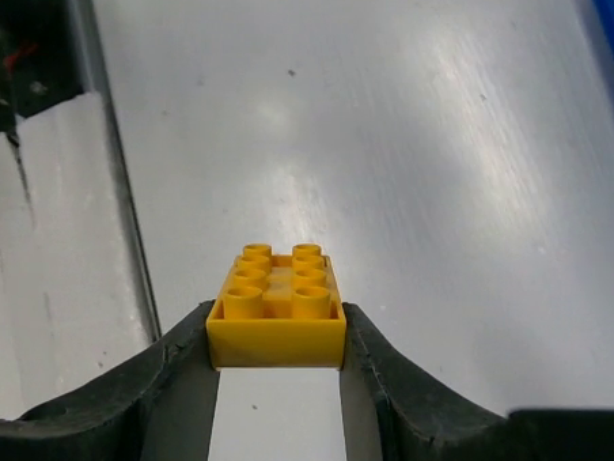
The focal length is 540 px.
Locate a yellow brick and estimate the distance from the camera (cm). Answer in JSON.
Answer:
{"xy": [277, 294], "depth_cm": 13.5}

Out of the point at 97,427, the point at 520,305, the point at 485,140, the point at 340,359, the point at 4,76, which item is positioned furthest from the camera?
the point at 4,76

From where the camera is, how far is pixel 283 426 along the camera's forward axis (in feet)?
1.212

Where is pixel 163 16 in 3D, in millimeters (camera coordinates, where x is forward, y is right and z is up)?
(467, -125, 186)

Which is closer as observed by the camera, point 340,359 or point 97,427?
point 97,427

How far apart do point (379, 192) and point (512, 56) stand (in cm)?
12.8

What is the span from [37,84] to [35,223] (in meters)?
0.128

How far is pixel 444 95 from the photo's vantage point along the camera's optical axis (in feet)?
1.233

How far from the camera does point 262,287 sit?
0.460ft

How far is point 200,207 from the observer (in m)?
0.421

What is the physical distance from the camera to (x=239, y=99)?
0.427m

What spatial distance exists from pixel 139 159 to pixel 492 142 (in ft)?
0.917

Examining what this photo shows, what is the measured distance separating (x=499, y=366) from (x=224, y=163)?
0.810 ft

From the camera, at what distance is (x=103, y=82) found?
0.477 meters

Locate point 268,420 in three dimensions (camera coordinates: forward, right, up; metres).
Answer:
(0.373, -0.027, -0.135)

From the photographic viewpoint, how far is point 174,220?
42.7cm

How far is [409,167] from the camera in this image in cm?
37.5

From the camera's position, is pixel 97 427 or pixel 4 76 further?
pixel 4 76
